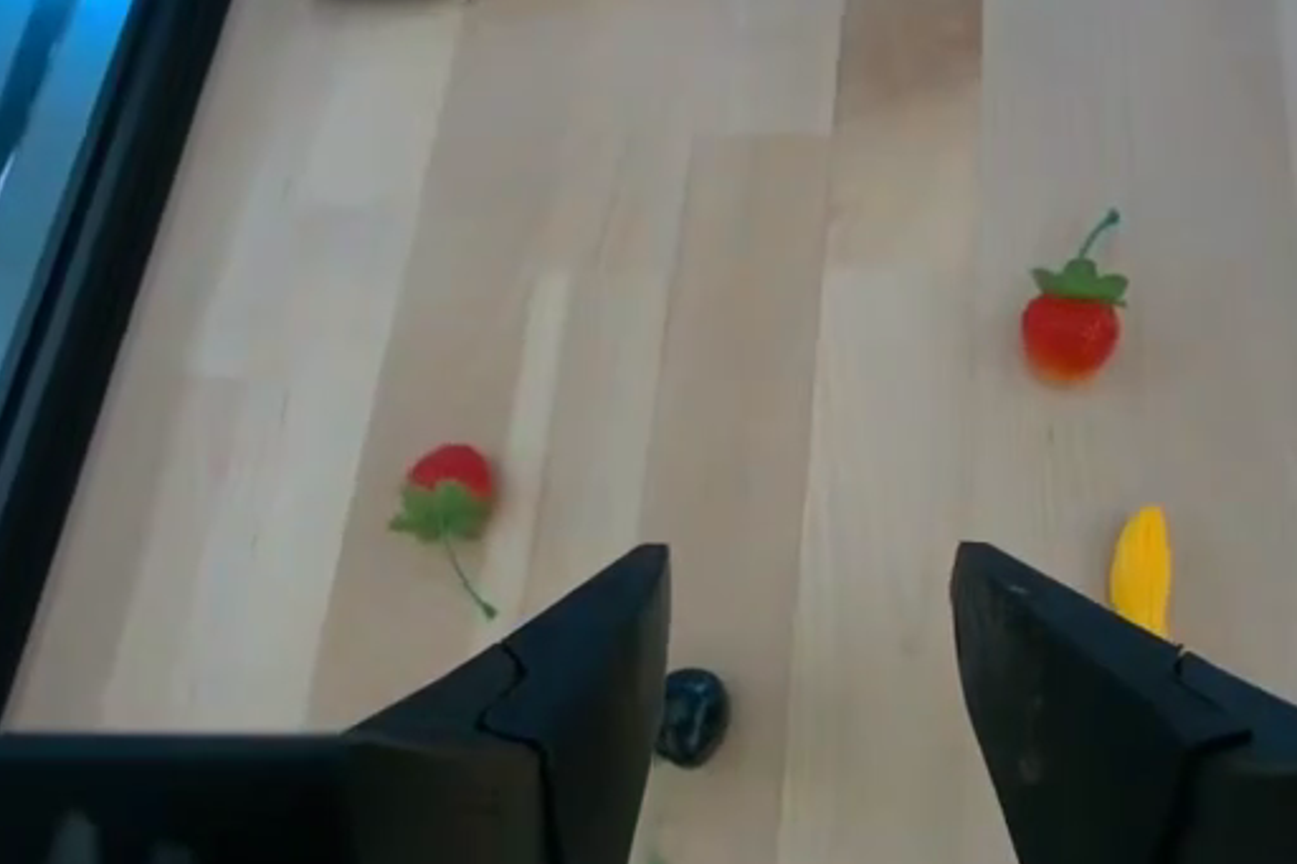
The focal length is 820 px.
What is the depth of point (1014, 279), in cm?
25.1
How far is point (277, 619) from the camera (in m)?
0.25
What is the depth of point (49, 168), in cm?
29.1
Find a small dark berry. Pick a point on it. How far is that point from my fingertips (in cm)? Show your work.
Where the fingertips would meet: pixel (818, 581), depth ~ 11.0 cm
Small dark berry: pixel (692, 713), depth ~ 21.0 cm
Forward = object depth - fingertip depth = 21.0 - 11.0 = 10.0 cm
Right of the fingertips ~ -2.3 cm
Down from the fingertips ~ 5.1 cm
Straight-line distance = sqrt(forward**2 + right**2 + down**2) = sqrt(10.0**2 + (-2.3)**2 + 5.1**2) = 11.5 cm
